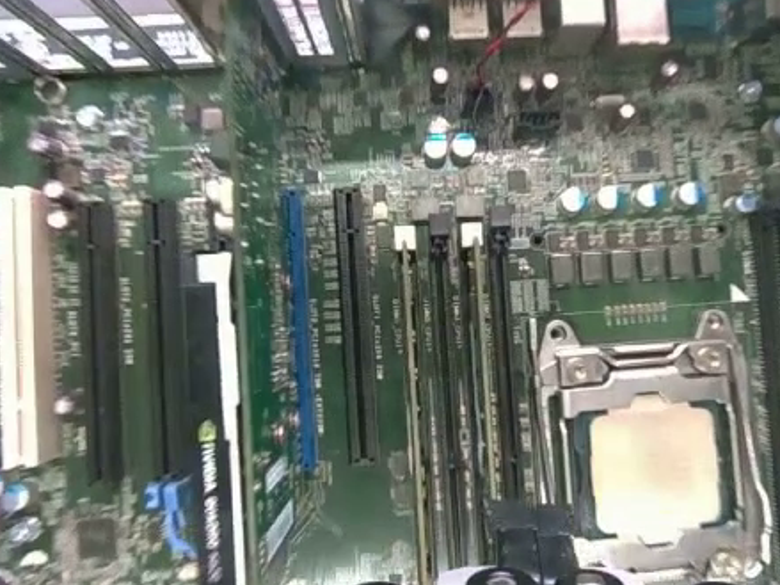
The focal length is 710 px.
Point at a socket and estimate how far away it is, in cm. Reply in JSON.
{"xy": [652, 459], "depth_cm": 23.5}
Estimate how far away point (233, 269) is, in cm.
16.9
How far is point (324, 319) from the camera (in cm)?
23.6
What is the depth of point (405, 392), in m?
0.235
